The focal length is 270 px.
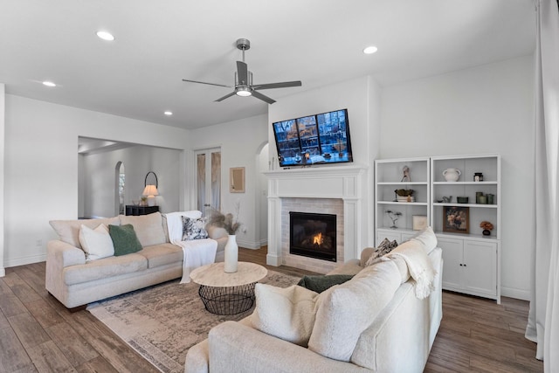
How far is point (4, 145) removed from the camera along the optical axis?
14.9ft

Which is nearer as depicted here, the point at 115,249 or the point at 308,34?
the point at 308,34

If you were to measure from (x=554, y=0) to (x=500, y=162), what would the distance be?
1.75m

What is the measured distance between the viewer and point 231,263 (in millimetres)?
2971

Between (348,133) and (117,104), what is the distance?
4191 millimetres

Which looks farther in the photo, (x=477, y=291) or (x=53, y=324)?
(x=477, y=291)

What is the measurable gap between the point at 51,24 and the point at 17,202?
3579 mm

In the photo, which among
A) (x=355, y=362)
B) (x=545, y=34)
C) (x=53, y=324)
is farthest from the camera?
(x=53, y=324)

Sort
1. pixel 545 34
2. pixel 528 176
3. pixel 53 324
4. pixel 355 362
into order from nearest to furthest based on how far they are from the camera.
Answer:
pixel 355 362 → pixel 545 34 → pixel 53 324 → pixel 528 176

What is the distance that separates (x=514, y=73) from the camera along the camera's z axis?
11.0ft

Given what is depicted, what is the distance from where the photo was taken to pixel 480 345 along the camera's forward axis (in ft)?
7.75

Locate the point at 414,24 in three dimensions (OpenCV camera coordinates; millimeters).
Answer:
(1283, -1536, 2607)

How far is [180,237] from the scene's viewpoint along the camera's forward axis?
4.30 metres

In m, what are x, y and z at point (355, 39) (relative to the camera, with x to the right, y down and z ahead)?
(0.79, -1.53, 2.87)

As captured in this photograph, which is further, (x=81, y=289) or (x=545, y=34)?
(x=81, y=289)

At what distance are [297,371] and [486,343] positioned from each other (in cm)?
227

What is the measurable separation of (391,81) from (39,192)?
6194mm

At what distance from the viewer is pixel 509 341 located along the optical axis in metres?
2.42

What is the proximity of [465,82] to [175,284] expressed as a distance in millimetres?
4734

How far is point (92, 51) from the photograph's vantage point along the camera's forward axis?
309cm

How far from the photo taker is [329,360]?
3.59 ft

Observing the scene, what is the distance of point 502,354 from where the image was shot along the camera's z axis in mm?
2238

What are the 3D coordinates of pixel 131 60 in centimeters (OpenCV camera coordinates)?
(-179, -152, 332)
